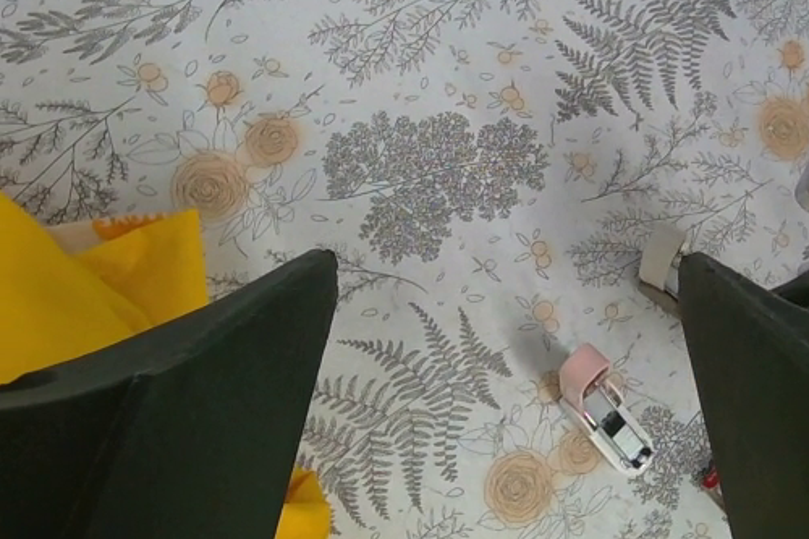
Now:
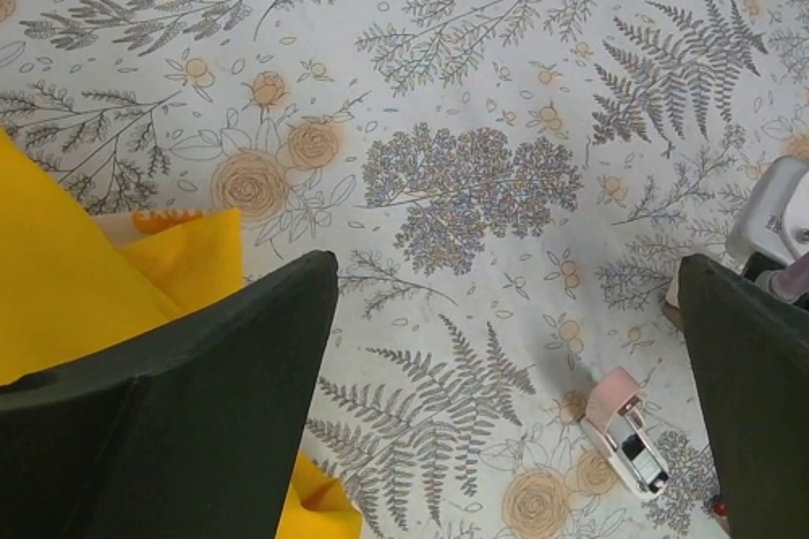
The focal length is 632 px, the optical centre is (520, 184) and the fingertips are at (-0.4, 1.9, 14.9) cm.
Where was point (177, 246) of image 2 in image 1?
[137, 250]
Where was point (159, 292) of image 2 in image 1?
[119, 296]
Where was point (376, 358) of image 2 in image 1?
[347, 349]
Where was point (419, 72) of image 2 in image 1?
[375, 60]
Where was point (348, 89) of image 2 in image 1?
[304, 83]
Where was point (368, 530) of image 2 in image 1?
[349, 520]
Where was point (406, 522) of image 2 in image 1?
[388, 510]
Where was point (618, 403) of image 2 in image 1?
[586, 378]
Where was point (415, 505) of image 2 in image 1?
[395, 494]
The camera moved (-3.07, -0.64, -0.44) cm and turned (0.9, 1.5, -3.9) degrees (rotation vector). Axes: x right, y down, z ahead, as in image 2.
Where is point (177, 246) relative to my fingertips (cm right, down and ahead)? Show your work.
Same point in image 1: (137, 250)
Lens distortion: small
Corrected for the turn = (137, 250) rotated by (-0.9, -1.5, 3.9) degrees = (109, 234)
Disparity in x = 109 - 177 = -68 px
Pixels from centre = 109 - 520 = -411 px
Depth = (focal length * move right - pixels from centre * move ahead) / disparity = (632 * (-3.07) - (-411) * (-0.44)) / (-68) = (-1940.24 - 180.84) / (-68) = -2121.08 / (-68) = 31.2 cm
Right of the camera ≈ -17.1 cm
Down from the camera ≈ 3.1 cm
Offset = (right, down, depth) - fingertips = (-17.1, 3.1, 31.2) - (-0.4, 1.9, 14.9) = (-16.7, 1.2, 16.3) cm
Would closing now pinch that exact spot? no
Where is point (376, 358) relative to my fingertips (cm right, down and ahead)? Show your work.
Same point in image 1: (347, 349)
Lens distortion: small
Corrected for the turn = (347, 349) rotated by (-0.9, -1.5, 3.9) degrees = (317, 348)
Disparity in x = 317 - 376 = -59 px
Pixels from centre = 317 - 520 = -203 px
Depth = (focal length * move right - pixels from centre * move ahead) / disparity = (632 * (-3.07) - (-203) * (-0.44)) / (-59) = (-1940.24 - 89.32) / (-59) = -2029.56 / (-59) = 34.4 cm
Right of the camera = (x - centre x) * depth / focal length = (376 - 520) * 34.4 / 632 = -7.8 cm
Down from the camera = (y - centre y) * depth / focal length = (358 - 184) * 34.4 / 632 = 9.5 cm
Offset = (right, down, depth) - fingertips = (-7.8, 9.5, 34.4) - (-0.4, 1.9, 14.9) = (-7.4, 7.6, 19.5) cm
Would closing now pinch that exact spot? no
